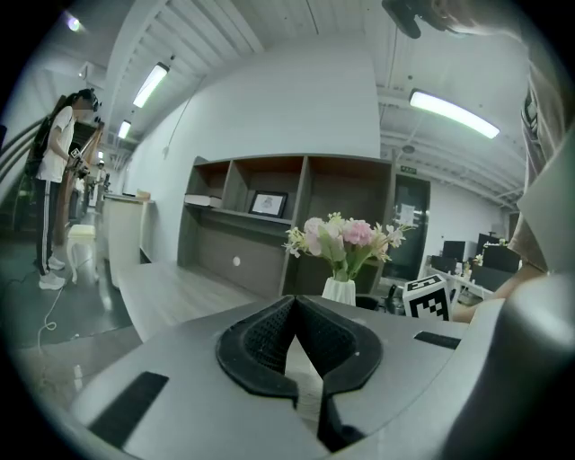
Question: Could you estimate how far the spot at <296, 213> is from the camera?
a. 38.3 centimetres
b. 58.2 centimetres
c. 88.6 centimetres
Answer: a.

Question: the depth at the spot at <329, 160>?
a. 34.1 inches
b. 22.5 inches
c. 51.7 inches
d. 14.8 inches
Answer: d.

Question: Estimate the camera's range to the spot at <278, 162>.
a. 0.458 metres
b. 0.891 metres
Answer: a.

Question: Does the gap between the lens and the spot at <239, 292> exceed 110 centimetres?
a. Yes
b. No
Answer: b.

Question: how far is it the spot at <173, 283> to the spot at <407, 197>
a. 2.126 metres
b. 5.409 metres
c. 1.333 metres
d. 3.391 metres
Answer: d.

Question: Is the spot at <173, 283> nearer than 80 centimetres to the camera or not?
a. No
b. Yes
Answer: b.

